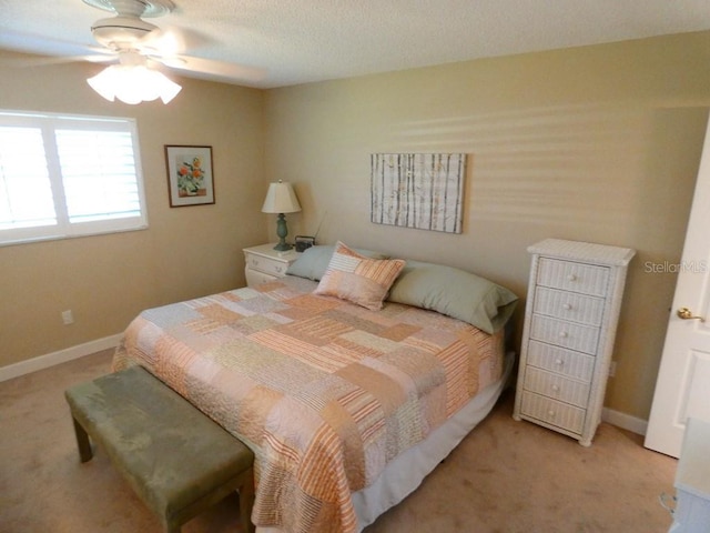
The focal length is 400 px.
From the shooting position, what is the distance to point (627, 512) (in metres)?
1.88

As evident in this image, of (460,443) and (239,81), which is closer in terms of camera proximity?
(460,443)

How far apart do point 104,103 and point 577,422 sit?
390 centimetres

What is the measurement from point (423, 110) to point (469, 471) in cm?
237

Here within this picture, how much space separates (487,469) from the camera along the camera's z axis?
84.3 inches

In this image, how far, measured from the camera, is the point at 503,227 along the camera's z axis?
2.73 meters

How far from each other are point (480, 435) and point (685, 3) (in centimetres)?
228

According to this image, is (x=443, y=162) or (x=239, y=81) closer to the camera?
(x=443, y=162)

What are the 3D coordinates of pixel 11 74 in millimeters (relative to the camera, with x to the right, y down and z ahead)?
(-2260, -1260, 2662)

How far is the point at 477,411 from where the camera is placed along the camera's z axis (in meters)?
2.39

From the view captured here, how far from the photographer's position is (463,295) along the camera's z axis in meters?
2.48

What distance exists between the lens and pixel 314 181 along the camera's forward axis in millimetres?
3830

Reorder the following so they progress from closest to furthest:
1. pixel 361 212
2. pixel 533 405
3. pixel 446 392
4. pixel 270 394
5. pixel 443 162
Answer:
pixel 270 394
pixel 446 392
pixel 533 405
pixel 443 162
pixel 361 212

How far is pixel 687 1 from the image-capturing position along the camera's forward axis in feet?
5.32

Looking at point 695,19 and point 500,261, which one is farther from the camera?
point 500,261

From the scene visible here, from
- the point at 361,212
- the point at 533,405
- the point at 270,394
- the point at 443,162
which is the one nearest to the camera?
the point at 270,394

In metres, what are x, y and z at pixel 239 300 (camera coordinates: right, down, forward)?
(-0.79, 0.23, 2.77)

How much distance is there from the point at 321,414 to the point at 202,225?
283 cm

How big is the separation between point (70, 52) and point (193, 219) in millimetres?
1517

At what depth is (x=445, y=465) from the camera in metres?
2.16

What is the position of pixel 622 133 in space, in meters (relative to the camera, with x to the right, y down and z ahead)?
(1.47, -0.73, 2.21)

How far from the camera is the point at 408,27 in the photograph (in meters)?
2.03

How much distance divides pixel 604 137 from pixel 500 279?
1.04m
